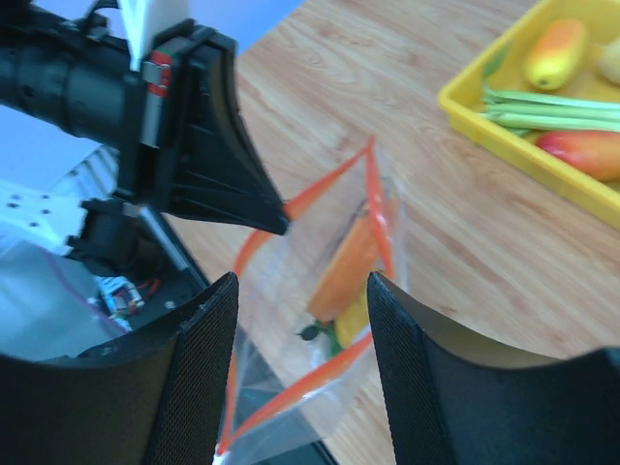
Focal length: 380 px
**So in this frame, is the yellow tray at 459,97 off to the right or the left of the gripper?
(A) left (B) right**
B

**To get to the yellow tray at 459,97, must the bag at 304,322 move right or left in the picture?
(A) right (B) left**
A

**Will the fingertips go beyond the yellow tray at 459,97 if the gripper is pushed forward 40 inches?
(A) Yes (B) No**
A

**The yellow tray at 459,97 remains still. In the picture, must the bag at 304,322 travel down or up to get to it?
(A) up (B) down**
A

